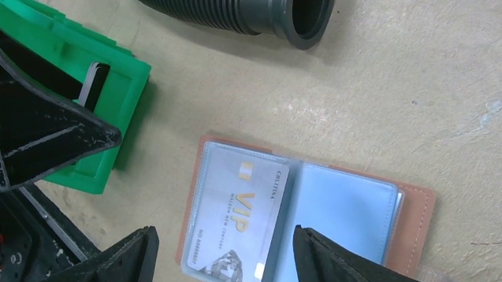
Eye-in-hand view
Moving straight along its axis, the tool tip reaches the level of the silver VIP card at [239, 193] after 5.6 cm.
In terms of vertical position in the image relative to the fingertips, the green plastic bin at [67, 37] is further up.
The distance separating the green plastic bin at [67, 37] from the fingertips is 19.4 cm.
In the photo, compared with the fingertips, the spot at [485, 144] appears higher.
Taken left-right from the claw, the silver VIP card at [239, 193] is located 0.8 cm right.
